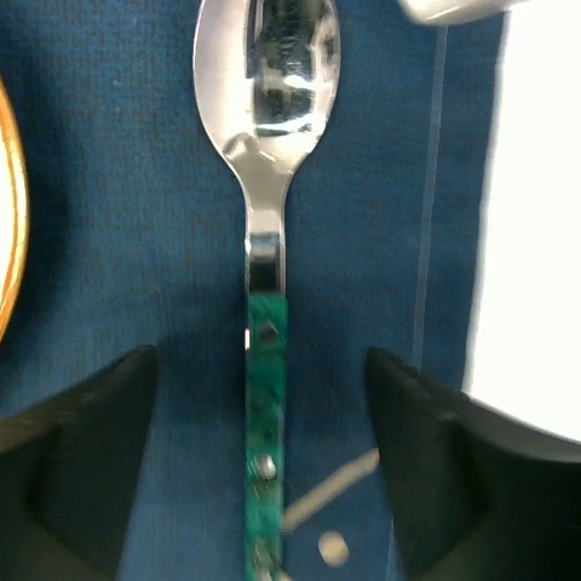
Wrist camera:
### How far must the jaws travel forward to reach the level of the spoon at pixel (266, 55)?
Close to 5.9 centimetres.

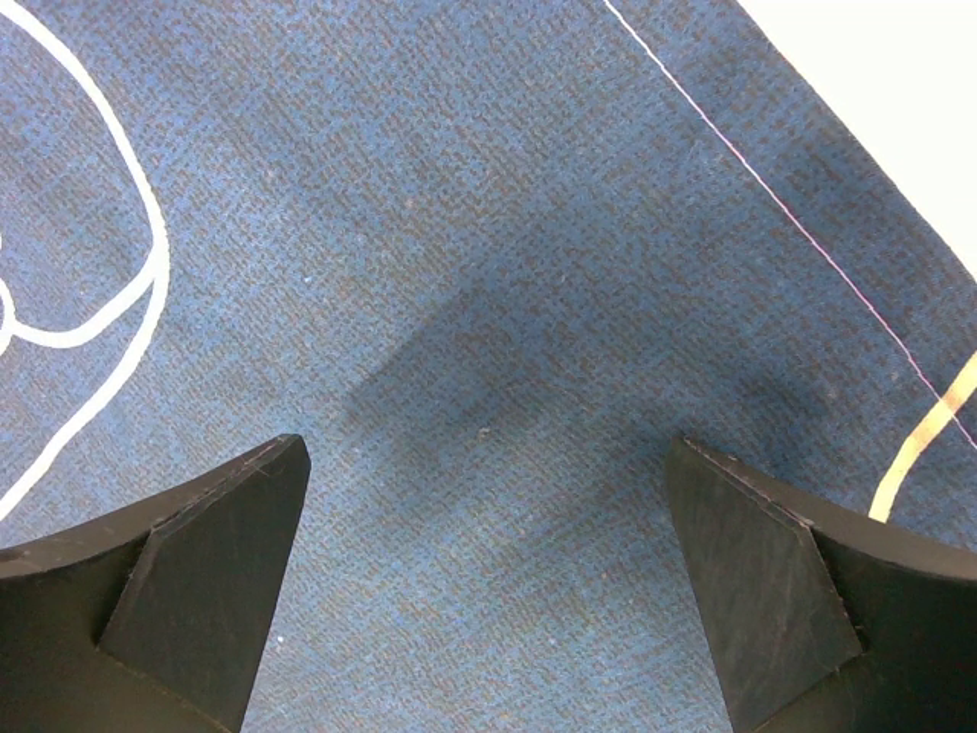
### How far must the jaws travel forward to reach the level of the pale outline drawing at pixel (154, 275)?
Close to 5.1 centimetres.

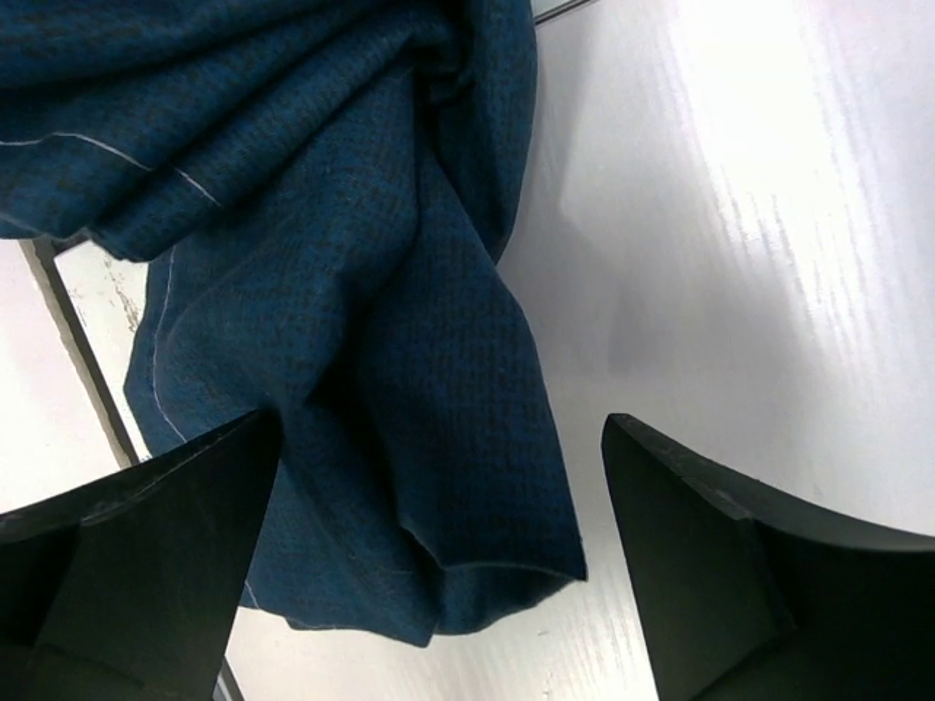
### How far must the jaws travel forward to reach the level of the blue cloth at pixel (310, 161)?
Close to 2.2 centimetres.

